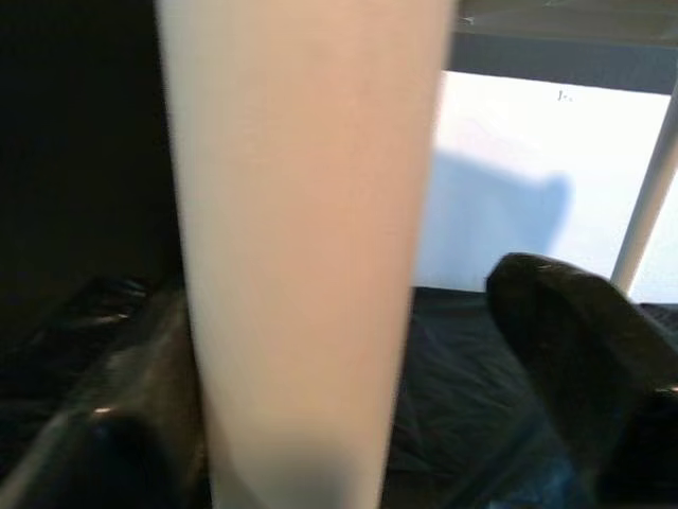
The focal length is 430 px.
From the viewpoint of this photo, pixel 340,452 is 0.073 m away.
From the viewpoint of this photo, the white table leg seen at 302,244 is 0.059 m away.
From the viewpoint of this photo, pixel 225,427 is 0.071 m away.
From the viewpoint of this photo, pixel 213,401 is 0.070 m away.
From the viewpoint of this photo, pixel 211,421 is 0.072 m away.
